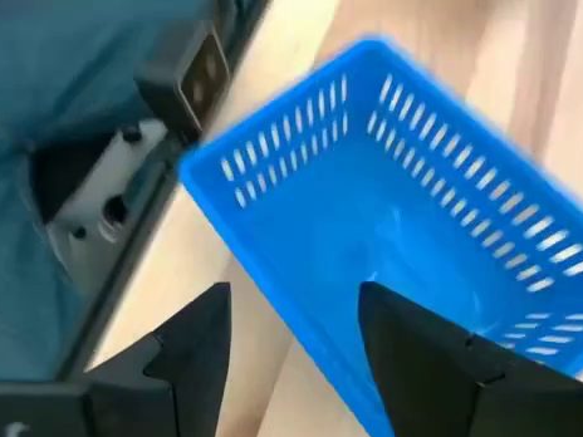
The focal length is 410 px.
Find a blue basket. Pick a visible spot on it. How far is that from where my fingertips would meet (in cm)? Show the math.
Where the fingertips would meet: pixel (295, 297), depth ≈ 10.9 cm
Blue basket: pixel (361, 187), depth ≈ 22.1 cm
Ahead = object depth − fingertip depth = 22.1 − 10.9 = 11.2 cm
Right of the fingertips ≈ 4.7 cm
Down from the fingertips ≈ -4.0 cm
Straight-line distance = √(ahead² + right² + down²) = √(11.2² + 4.7² + (-4.0)²) = 12.8 cm
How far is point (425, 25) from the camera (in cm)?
25.6
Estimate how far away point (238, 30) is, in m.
0.273
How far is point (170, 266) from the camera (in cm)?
22.1
